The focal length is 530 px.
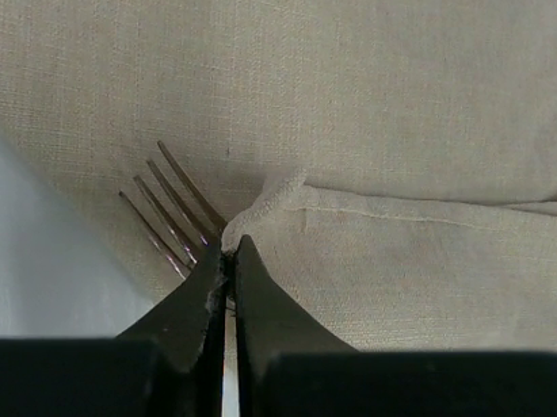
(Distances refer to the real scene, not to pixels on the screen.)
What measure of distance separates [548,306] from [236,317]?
0.219 meters

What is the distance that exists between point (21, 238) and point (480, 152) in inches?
7.65

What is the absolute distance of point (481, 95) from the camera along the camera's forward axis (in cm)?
24.6

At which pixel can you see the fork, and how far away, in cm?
(178, 206), 17.2 cm

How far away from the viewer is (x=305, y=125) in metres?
0.200

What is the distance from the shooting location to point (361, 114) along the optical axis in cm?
21.4

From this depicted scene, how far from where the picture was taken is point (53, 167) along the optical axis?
154 mm

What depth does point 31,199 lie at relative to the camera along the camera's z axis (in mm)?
152

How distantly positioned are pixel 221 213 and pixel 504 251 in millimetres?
140

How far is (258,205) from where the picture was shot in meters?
0.185

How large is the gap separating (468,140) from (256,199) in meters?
0.110

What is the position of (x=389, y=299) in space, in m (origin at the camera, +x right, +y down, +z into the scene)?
(0.043, 0.036, 0.214)

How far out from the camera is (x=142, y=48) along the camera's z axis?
16.8 cm

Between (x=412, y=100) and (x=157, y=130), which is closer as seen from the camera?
(x=157, y=130)

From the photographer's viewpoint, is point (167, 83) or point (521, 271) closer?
point (167, 83)

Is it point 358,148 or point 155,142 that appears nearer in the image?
point 155,142

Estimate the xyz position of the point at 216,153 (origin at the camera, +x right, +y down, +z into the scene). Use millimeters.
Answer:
(-22, -19, 181)

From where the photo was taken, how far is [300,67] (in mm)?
200
